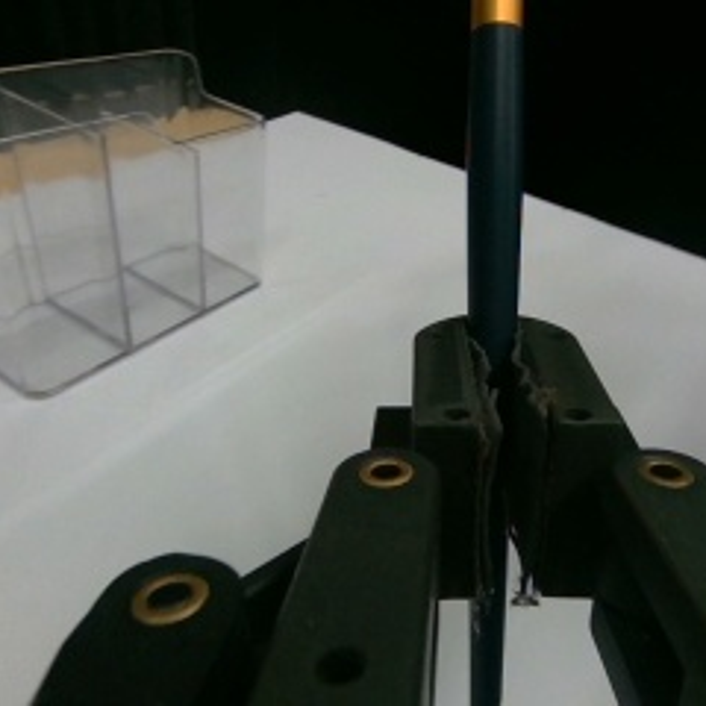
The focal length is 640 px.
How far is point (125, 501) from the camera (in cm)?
21.5
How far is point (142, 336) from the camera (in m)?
0.276
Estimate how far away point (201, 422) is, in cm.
25.0
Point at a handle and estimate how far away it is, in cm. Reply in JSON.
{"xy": [492, 189], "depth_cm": 7.9}
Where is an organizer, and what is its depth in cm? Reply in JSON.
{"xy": [72, 207], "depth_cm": 22.1}
